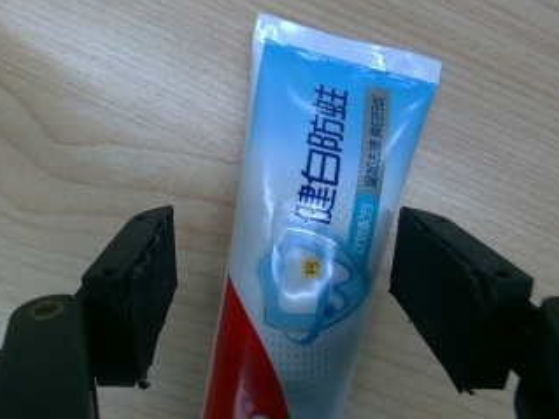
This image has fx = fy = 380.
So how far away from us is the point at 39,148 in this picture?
11.7cm.
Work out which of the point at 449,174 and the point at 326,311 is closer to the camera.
The point at 326,311.
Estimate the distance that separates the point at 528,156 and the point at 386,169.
5.6cm.
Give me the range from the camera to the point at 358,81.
11.3cm.
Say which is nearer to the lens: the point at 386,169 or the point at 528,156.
The point at 386,169.
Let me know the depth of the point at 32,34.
11.5cm.
